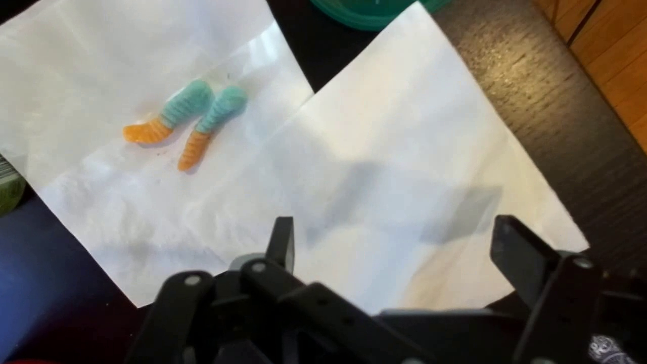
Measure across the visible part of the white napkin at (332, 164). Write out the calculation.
Actual span ≈ 27.1 cm
Edges: (36, 190), (522, 148)
Span in pixels = √((522 - 36)² + (190 - 148)²) = 488 px
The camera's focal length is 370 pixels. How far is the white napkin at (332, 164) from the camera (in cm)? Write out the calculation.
Distance = focal length · actual span / span in pixels = 370 · 27.1 / 488 = 20.5 cm
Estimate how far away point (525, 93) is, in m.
0.186
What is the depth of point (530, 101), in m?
0.187
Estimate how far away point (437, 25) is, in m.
0.177
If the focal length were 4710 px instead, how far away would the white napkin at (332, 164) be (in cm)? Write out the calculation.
Distance = focal length · actual span / span in pixels = 4710 · 27.1 / 488 = 261.6 cm
